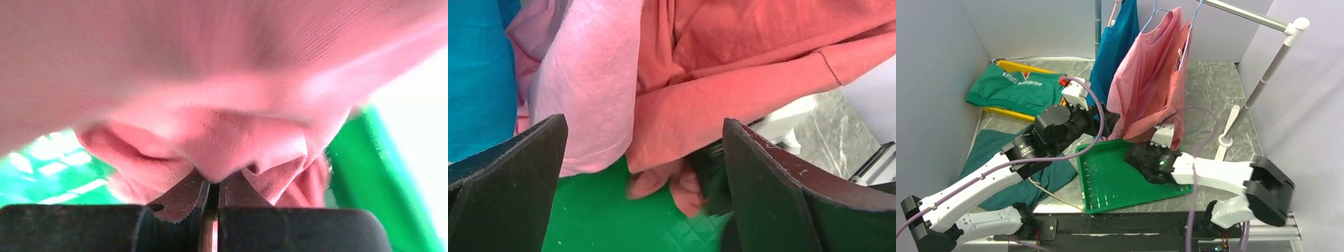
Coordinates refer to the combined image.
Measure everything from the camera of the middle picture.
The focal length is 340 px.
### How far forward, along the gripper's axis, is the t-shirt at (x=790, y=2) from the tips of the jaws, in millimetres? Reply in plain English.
The remaining forward travel before the fingers are even with the t-shirt at (x=790, y=2) is 140 mm.

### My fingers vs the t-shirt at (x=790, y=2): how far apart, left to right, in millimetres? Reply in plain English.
The left/right displacement of the t-shirt at (x=790, y=2) relative to the tool tip is 109 mm right.

